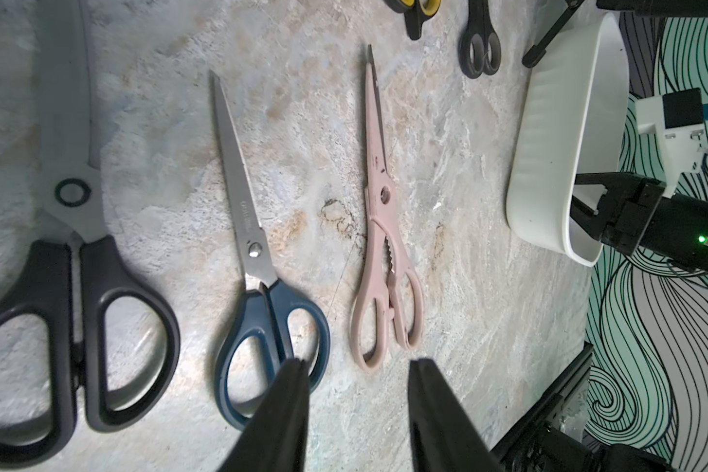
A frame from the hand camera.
The separation between the fingertips and the large black scissors near x=71, y=224 measures 11.4cm.
The blue scissors near x=269, y=300 lie roughly 9.1cm from the fingertips.
To grasp the white rounded plastic storage box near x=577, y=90, the jaws have to slide right.
The approach-axis offset between the TCP and the white rounded plastic storage box is 26.0cm.
